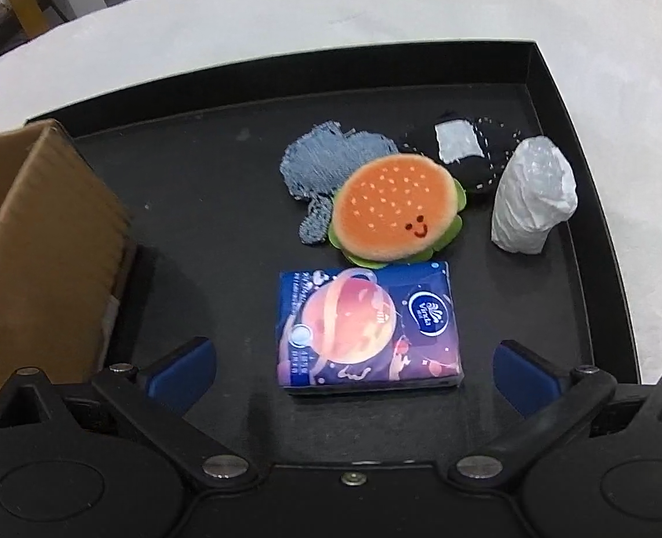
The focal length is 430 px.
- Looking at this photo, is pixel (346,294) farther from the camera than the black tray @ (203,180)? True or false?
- False.
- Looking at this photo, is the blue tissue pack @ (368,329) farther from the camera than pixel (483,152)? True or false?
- False.
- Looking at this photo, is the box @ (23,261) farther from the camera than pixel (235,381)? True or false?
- False.
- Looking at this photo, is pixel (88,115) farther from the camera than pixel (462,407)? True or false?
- True.
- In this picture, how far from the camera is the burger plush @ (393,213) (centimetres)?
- Depth: 17.2 centimetres.
